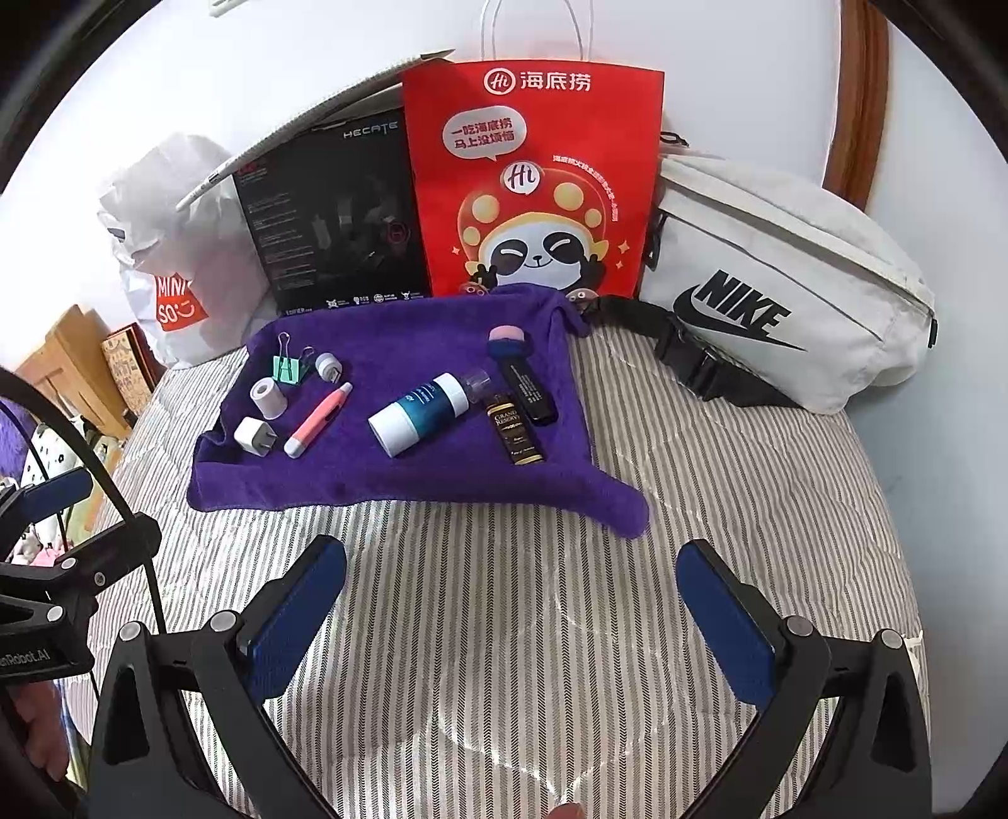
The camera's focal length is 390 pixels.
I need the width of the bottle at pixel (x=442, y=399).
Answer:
around 4cm
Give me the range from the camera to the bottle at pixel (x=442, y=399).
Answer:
around 30cm
